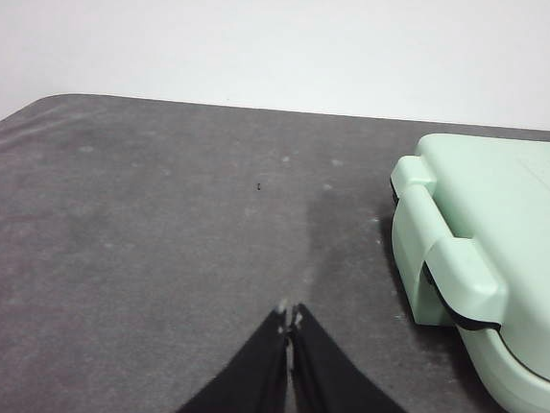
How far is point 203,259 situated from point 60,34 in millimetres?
489

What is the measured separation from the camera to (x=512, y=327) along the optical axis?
0.207 metres

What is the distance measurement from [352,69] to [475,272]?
1.671 feet

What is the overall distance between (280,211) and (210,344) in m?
0.175

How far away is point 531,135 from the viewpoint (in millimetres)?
683

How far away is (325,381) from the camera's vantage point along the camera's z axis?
0.258 ft

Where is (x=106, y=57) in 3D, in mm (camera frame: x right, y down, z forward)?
(-251, -222, 666)

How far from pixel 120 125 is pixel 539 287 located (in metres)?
0.536

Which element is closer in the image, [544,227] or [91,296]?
[544,227]

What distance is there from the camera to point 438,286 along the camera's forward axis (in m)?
0.242

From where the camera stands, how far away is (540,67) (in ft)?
2.187

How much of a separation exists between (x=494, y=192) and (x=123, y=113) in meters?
0.520

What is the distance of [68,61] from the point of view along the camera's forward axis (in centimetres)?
67.0

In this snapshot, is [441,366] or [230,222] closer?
[441,366]

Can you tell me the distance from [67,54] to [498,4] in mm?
632

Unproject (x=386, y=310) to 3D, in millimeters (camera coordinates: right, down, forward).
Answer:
(81, 76, 312)

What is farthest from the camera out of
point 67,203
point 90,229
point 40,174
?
point 40,174

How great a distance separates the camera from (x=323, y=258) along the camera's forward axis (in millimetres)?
362

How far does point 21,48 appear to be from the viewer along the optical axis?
66.1 cm

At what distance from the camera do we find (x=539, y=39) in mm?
646

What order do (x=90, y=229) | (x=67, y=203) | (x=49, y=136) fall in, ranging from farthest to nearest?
1. (x=49, y=136)
2. (x=67, y=203)
3. (x=90, y=229)

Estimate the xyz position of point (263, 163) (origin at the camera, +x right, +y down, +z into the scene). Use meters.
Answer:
(-0.014, -0.051, 0.520)
